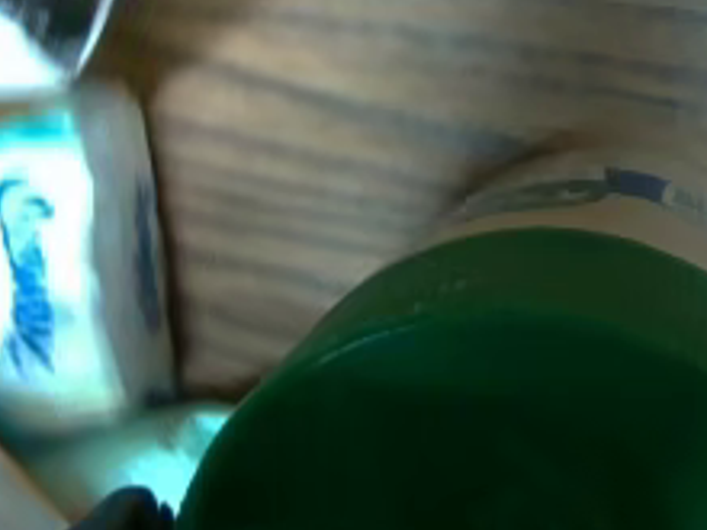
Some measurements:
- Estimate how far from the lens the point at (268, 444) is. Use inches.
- 3.6in
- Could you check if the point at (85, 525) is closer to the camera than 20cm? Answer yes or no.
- Yes
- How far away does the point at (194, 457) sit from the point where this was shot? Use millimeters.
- 168mm
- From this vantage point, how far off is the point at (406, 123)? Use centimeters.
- 17.2cm
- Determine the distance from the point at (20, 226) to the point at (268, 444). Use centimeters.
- 8.4cm
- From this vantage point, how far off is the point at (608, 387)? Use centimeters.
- 8.2cm
